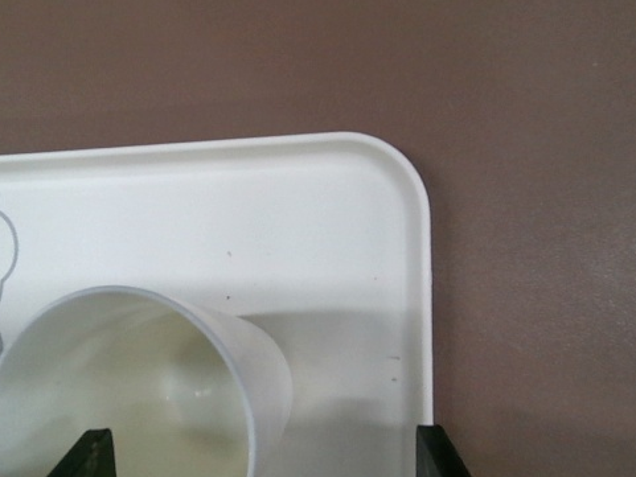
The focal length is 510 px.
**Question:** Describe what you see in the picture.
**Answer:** A white cup sits on a white tray with rounded corners, on a brown surface, with two dark gripper tips at the bottom edge.

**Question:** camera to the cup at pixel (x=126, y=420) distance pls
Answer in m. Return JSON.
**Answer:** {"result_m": 0.19}

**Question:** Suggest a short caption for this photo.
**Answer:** White cup on a white tray

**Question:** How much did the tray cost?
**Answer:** Can't tell from the photo

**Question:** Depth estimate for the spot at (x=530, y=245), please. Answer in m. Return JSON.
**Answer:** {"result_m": 0.19}

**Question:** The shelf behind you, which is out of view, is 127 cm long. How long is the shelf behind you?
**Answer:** The shelf behind me is 127 cm long.

